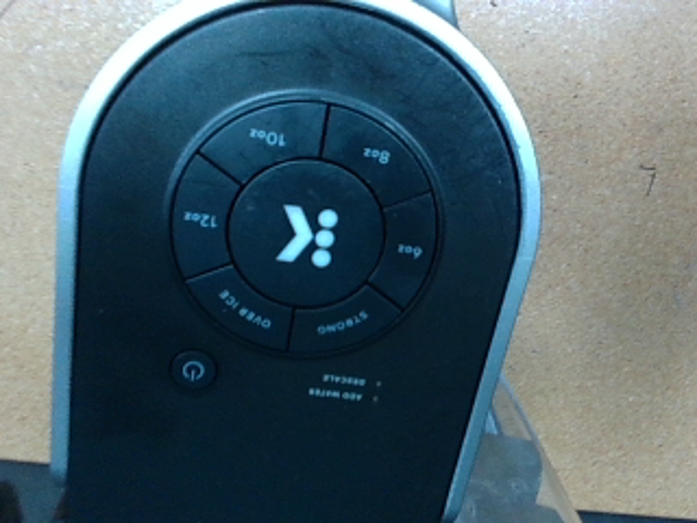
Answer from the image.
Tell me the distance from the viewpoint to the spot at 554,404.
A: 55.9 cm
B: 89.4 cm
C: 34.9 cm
A

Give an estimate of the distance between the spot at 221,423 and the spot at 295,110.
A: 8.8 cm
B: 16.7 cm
A

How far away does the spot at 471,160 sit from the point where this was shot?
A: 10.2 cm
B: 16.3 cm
B

